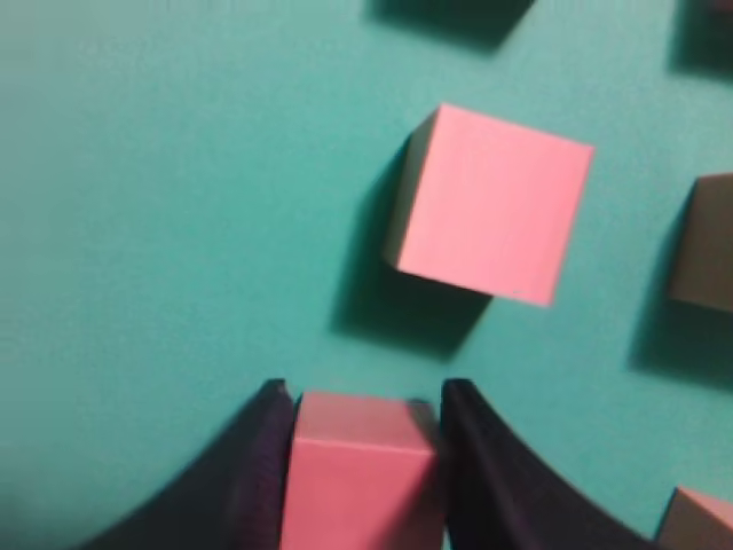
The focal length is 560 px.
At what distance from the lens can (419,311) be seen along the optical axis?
0.12 meters

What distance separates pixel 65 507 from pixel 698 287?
0.466ft

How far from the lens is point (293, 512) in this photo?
9.5 cm

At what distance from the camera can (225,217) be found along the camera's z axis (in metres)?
0.12

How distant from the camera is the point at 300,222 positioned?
118 millimetres

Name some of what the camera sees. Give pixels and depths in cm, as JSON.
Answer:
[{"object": "green cloth-covered table", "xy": [173, 206], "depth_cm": 11.5}, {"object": "pink cube", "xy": [361, 474], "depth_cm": 9.5}]

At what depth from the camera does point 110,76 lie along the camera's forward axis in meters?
0.11

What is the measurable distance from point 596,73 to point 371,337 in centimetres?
7.4

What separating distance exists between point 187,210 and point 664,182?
10.3 cm

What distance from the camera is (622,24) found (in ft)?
0.39

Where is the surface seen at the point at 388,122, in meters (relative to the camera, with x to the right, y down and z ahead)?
(0.004, -0.027, 0.117)

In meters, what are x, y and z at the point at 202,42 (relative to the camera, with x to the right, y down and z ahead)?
(-0.033, -0.042, 0.112)

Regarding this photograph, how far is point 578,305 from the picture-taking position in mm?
125

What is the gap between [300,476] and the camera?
0.10 meters

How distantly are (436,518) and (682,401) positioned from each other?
7.0cm
